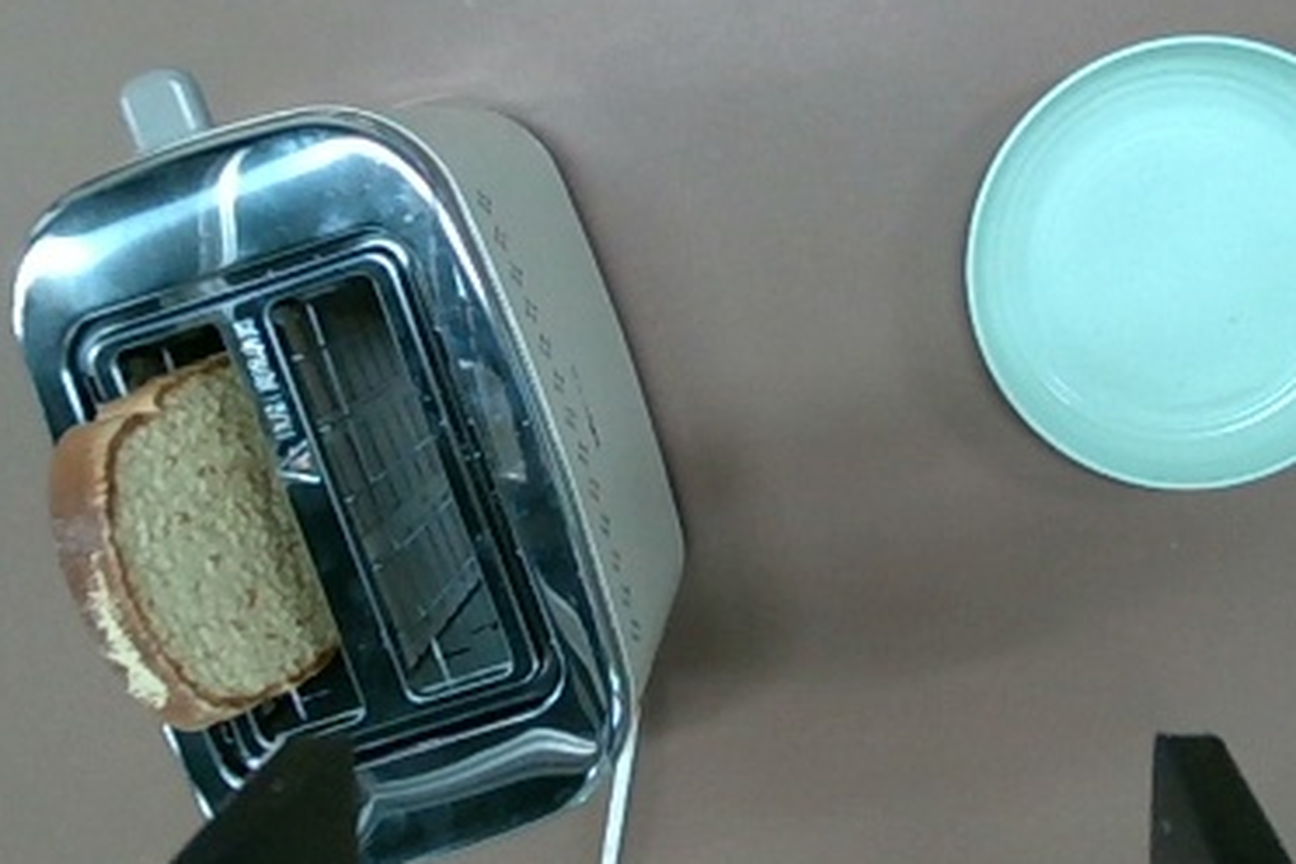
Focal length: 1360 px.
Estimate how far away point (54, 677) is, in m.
0.63
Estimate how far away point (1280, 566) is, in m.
0.62
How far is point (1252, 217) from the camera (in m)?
0.60
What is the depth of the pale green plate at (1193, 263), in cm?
60.1
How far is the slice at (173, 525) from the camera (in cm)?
41.1
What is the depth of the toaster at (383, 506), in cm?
44.2
